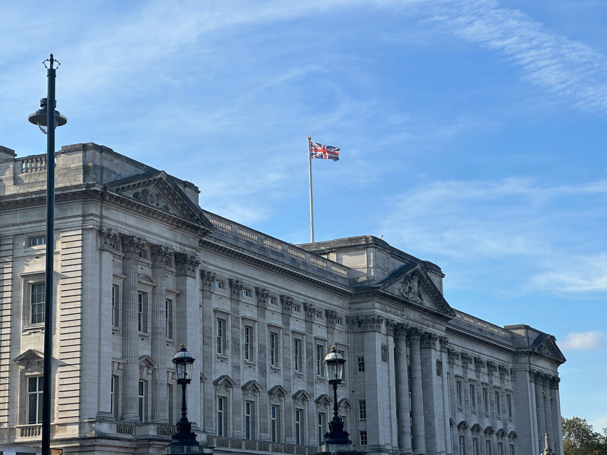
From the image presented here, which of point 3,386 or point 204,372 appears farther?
point 204,372

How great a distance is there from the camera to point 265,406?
72107 millimetres

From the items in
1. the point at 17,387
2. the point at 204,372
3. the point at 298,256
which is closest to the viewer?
the point at 17,387

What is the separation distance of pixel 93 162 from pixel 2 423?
1433 centimetres

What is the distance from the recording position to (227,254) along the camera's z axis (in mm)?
69633

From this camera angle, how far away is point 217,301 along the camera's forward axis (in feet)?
226

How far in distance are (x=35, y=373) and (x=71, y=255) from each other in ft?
20.9

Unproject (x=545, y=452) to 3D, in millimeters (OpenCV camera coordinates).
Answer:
(13203, 12294, 57165)

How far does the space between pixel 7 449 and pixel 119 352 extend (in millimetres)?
8175

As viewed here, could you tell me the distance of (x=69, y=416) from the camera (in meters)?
52.6

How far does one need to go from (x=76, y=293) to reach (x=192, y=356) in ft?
35.8

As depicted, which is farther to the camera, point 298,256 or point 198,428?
point 298,256

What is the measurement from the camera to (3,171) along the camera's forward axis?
57762mm

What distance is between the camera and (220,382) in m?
66.9

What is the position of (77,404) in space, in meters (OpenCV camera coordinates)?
(-11.31, 8.88, 52.54)

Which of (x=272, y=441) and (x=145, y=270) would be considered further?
(x=272, y=441)

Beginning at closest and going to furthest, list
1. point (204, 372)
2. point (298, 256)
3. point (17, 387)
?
1. point (17, 387)
2. point (204, 372)
3. point (298, 256)

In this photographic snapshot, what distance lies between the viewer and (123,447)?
54.3 m

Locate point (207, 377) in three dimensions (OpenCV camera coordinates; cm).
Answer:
(-603, 942, 6574)

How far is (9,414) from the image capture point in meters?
54.2

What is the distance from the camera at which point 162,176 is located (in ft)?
196

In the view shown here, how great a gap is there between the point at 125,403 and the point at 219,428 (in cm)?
1260

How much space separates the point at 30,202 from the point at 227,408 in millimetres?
20230
